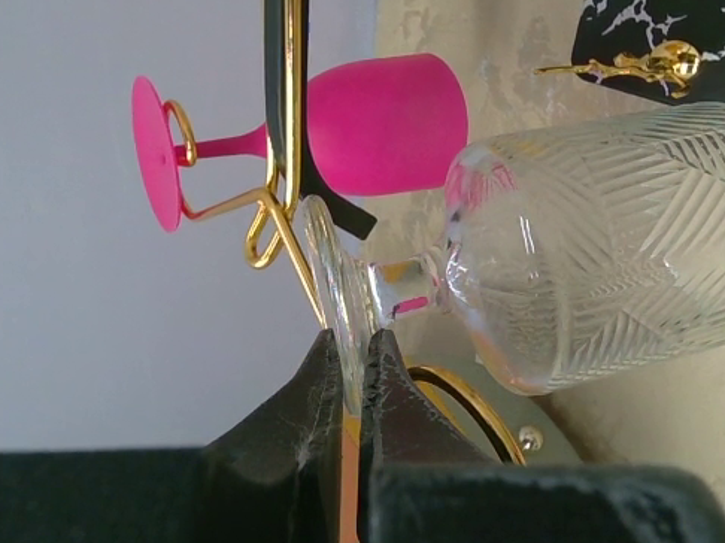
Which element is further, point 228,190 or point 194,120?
point 228,190

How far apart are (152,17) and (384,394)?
0.453 meters

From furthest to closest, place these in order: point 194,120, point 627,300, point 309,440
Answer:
point 194,120, point 627,300, point 309,440

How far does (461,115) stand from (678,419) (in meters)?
0.264

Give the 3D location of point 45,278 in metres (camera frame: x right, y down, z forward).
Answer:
(-0.268, 0.005, 0.504)

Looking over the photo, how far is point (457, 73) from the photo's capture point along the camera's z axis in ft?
1.563

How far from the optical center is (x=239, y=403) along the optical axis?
0.703 m

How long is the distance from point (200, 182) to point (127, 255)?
93 mm

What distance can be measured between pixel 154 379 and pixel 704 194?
58.4 centimetres

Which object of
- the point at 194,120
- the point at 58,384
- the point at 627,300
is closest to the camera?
the point at 627,300

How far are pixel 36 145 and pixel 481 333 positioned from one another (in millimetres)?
432

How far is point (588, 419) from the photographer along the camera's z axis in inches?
18.31

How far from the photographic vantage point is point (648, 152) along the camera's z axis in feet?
0.433

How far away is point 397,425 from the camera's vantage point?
3.39 inches

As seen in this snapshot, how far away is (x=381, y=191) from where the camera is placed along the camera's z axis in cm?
34.5

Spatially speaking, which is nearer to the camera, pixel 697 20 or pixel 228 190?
pixel 697 20

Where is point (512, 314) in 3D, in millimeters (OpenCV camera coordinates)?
(35, 10, 132)

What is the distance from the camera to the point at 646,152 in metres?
0.132

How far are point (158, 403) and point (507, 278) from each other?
0.577m

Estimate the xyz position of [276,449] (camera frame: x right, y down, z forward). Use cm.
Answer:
(-1.1, 2.3, 7.7)

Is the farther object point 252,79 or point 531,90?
point 252,79

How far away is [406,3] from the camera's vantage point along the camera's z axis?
19.75 inches

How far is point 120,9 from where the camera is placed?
1.444 ft
